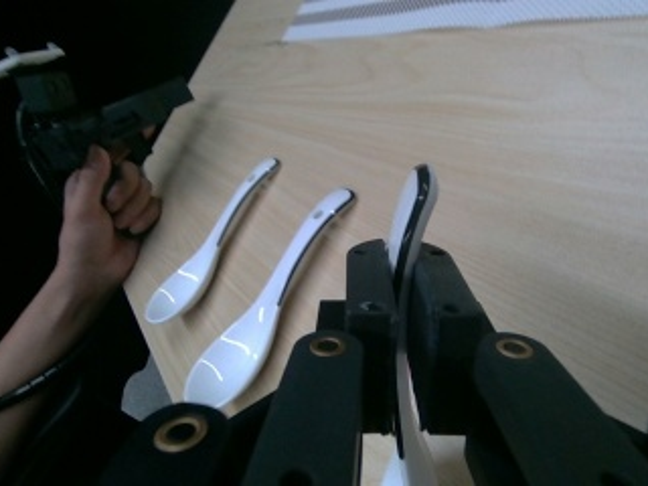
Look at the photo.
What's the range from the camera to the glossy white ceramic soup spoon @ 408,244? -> About 9 cm
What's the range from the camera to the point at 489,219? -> About 16 cm
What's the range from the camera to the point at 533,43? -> About 18 cm
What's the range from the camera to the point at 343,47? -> About 30 cm
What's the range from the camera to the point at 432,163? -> About 20 cm
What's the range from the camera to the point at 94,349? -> About 42 cm
